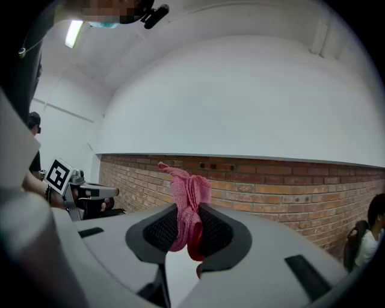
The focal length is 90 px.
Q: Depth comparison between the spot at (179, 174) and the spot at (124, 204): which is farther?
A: The spot at (124, 204).
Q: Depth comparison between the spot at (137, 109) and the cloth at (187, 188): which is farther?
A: The spot at (137, 109).
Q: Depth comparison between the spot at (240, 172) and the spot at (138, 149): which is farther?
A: The spot at (138, 149).
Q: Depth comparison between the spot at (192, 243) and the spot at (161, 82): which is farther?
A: The spot at (161, 82).
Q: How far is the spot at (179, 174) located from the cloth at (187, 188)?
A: Approx. 0.7in.
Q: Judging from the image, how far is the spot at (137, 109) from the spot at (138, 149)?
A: Approx. 20.2in.
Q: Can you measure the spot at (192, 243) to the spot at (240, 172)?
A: Approx. 20.6in.
